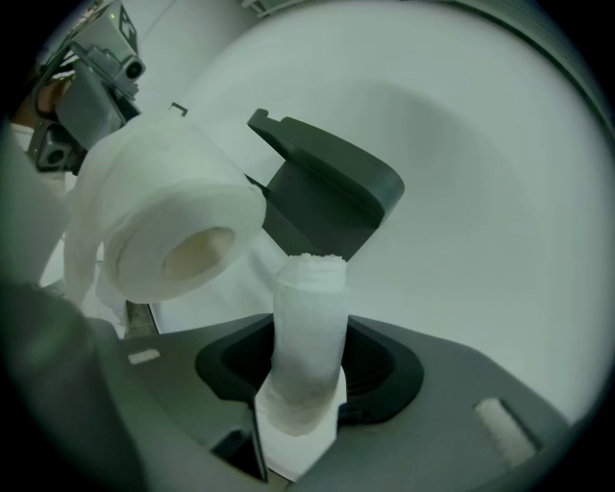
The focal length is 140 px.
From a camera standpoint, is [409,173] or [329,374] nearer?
[329,374]

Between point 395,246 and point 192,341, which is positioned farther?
point 395,246

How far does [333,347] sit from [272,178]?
22.5cm

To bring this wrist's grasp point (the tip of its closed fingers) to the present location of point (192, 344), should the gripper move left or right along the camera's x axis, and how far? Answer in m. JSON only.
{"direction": "left", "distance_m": 0.044}

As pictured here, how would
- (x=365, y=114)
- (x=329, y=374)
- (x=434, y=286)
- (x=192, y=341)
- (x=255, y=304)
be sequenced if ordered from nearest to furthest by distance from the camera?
(x=192, y=341) < (x=329, y=374) < (x=434, y=286) < (x=365, y=114) < (x=255, y=304)

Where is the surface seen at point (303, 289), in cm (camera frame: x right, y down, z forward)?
(-0.3, 2.4, 7.4)

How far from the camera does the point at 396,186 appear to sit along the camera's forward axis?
2.85 inches

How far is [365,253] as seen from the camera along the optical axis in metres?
0.156

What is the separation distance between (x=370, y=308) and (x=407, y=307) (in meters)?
0.042

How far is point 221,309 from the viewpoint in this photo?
259 millimetres

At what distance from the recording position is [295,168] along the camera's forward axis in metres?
0.195

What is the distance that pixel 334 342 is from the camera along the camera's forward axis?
7.4 centimetres

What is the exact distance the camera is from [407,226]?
0.138 meters

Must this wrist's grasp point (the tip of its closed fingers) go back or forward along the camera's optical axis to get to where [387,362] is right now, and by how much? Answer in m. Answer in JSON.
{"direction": "back", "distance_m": 0.060}

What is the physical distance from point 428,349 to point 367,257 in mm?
117

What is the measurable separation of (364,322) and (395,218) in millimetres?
118

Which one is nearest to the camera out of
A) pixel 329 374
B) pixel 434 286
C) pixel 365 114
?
pixel 329 374

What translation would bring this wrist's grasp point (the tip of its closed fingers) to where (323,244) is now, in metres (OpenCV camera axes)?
(0.024, -0.053, 0.067)

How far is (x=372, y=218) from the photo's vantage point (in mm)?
152

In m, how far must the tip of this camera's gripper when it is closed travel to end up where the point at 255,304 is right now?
0.152

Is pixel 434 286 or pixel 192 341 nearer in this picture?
pixel 192 341

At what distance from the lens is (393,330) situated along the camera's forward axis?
6.3cm

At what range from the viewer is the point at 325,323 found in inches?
2.86

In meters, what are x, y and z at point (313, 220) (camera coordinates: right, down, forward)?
(0.006, -0.030, 0.180)

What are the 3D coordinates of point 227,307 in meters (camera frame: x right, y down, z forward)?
(-0.161, 0.124, 0.251)

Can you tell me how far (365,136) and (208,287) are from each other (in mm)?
390

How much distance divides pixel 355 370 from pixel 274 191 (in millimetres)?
223
